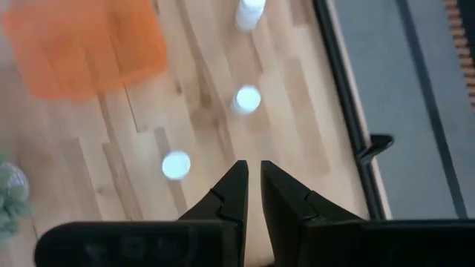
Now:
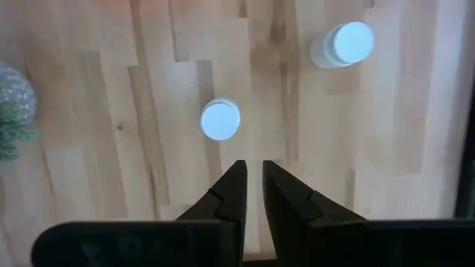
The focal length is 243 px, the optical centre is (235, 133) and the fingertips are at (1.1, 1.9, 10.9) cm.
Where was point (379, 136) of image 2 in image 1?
[293, 154]
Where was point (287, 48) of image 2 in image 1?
[215, 108]
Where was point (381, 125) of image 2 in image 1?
[292, 145]
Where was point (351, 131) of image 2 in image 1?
[273, 155]
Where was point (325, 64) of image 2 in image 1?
[242, 113]
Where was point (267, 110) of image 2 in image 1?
[211, 153]
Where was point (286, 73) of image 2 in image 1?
[218, 125]
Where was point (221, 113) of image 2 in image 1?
[175, 160]
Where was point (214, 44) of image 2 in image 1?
[163, 116]
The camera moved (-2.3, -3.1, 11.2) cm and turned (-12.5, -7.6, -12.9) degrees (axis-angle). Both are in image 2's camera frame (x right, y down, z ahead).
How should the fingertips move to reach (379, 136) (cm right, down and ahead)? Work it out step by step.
In image 1: (293, 154)
Lens distortion: small
With the camera's turn undone = (293, 154) rotated by (12.5, 7.6, 12.9) degrees = (328, 118)
Disparity in x = 328 - 379 = -51 px
Pixels from centre = 328 - 235 = 93 px
Depth = (focal length · move right - pixels from centre · move ahead) / disparity = (243 · (-2.3) - 93 · 11.2) / (-51) = (-558.9 - 1041.6) / (-51) = -1600.5 / (-51) = 31.4 cm
Right of the camera ≈ 18.9 cm
Down from the camera ≈ 0.5 cm
Offset = (right, down, depth) - fingertips = (18.9, 0.5, 31.4) - (1.1, 1.9, 10.9) = (17.8, -1.4, 20.5) cm
Between the fingers? no
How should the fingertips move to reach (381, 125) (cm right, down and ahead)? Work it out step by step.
In image 1: (292, 145)
Lens distortion: small
With the camera's turn undone = (292, 145) rotated by (12.5, 7.6, 12.9) degrees = (329, 108)
Disparity in x = 329 - 381 = -52 px
Pixels from centre = 329 - 235 = 94 px
Depth = (focal length · move right - pixels from centre · move ahead) / disparity = (243 · (-2.3) - 94 · 11.2) / (-52) = (-558.9 - 1052.8) / (-52) = -1611.7 / (-52) = 31.0 cm
Right of the camera ≈ 18.8 cm
Down from the camera ≈ -1.0 cm
Offset = (right, down, depth) - fingertips = (18.8, -1.0, 31.0) - (1.1, 1.9, 10.9) = (17.7, -2.9, 20.1) cm
Between the fingers? no
